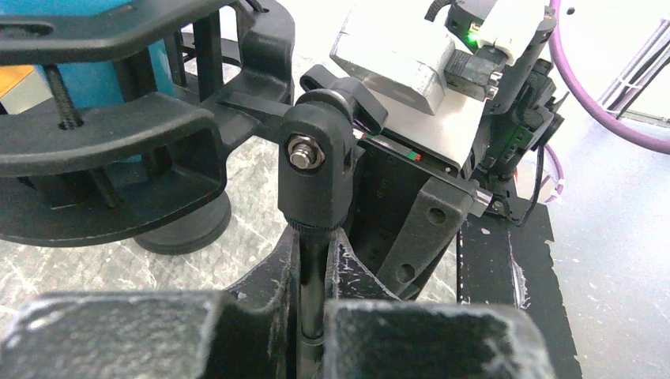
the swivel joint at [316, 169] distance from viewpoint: 9.8 cm.
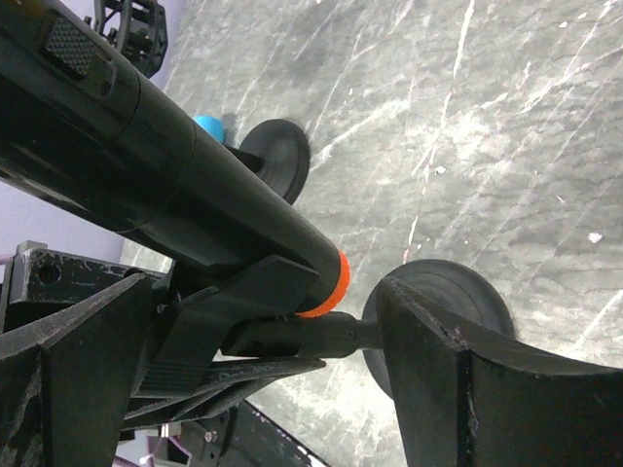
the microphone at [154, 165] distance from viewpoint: 10.5 cm.
